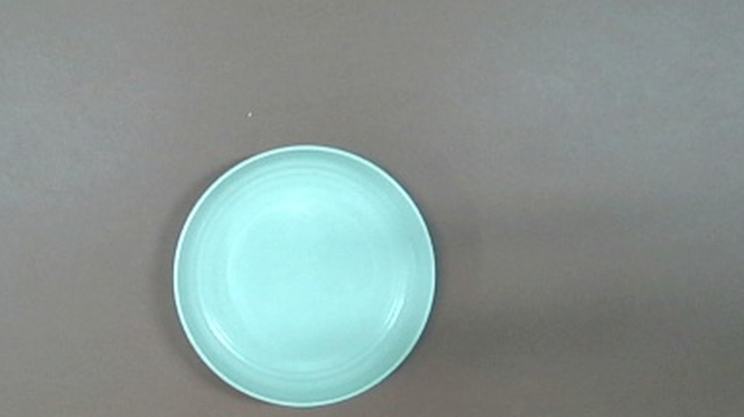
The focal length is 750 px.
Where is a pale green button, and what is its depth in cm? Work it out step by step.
Pixel: (304, 263)
Opposite edges: (174, 277), (433, 277)
Span in the image = 433 − 174 = 259 px
Actual span ≈ 17.9 cm
Distance from the camera = focal length × actual span / span in the image = 750 × 17.9 / 259 = 51.8 cm
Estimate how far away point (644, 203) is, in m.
0.521
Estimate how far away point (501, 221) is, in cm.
52.7
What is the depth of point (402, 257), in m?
0.526
